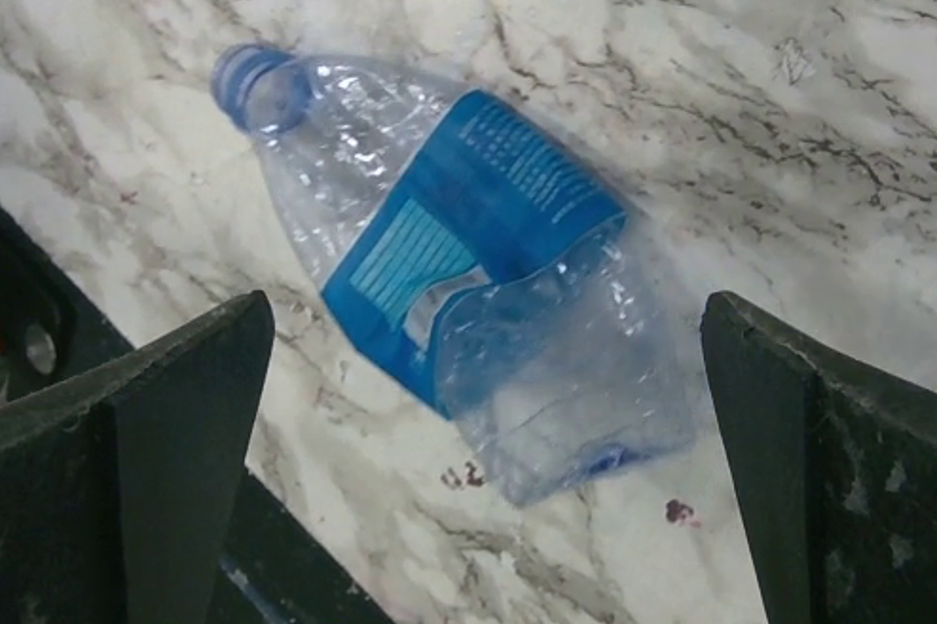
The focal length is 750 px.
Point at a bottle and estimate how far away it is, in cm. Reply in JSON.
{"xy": [471, 256], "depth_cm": 22.5}
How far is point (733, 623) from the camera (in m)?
0.23
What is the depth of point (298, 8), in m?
0.28
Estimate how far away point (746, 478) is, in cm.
12.1
